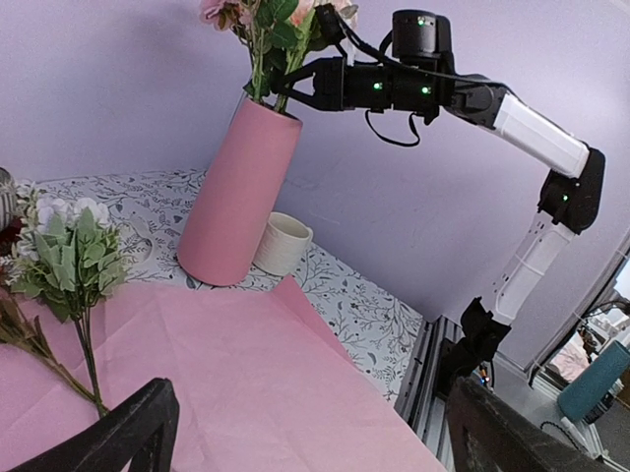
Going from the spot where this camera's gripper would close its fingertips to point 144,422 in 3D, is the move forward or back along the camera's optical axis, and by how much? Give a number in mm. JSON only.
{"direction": "back", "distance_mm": 22}

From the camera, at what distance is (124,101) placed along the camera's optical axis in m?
0.566

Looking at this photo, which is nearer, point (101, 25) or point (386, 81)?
point (386, 81)

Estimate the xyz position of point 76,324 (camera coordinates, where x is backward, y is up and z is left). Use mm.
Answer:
(-278, -96, 242)

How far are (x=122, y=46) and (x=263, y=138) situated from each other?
37.1 cm

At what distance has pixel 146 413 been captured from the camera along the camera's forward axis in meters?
0.074

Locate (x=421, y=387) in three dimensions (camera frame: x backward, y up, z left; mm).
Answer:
(-494, -259, -182)

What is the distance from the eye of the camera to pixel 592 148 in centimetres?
36.6

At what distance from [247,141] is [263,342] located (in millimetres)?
270

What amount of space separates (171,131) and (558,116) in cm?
88.9

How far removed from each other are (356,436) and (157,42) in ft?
2.447

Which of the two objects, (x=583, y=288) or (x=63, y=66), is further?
(x=583, y=288)

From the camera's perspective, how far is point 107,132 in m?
0.572

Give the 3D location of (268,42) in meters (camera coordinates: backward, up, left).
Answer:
(-0.374, 0.238, 0.055)

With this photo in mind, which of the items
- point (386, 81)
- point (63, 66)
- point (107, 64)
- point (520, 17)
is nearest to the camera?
point (386, 81)

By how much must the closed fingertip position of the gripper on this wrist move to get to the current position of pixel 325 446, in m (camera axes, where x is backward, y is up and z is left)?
(-0.233, -0.192, -0.015)

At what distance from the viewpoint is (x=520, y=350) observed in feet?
2.280

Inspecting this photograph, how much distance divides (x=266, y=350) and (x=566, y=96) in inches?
30.85

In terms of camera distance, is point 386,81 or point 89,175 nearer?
point 386,81

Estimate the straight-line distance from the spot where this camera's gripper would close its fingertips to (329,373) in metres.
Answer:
0.378

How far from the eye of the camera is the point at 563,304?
63.3cm

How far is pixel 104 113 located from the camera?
542 mm

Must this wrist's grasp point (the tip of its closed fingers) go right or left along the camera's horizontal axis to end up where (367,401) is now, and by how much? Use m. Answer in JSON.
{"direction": "right", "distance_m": 0.077}

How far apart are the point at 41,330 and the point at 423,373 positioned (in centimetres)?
57.2

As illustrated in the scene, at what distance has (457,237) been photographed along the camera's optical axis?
2.400 ft

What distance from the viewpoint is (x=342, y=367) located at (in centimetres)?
46.4

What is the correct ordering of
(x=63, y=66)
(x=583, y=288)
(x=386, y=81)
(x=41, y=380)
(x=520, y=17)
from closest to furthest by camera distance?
(x=41, y=380) < (x=386, y=81) < (x=63, y=66) < (x=520, y=17) < (x=583, y=288)
